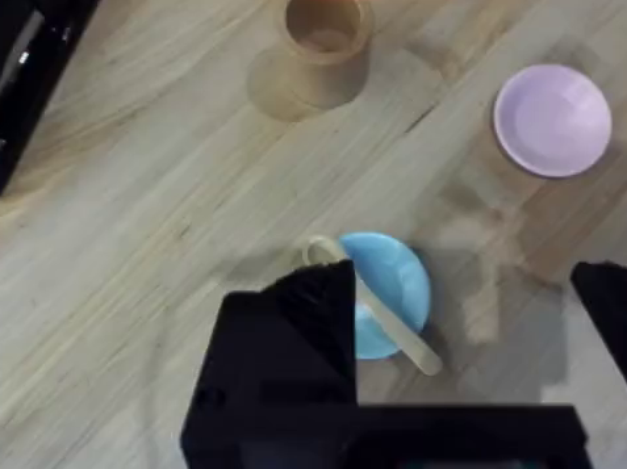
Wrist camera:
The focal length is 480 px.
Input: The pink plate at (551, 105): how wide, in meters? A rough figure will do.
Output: 0.08 meters
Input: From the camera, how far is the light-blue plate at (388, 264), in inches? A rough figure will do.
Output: 12 inches
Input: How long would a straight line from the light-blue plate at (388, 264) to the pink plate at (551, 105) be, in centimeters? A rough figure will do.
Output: 16 centimeters
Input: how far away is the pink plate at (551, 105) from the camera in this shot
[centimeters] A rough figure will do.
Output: 33 centimeters
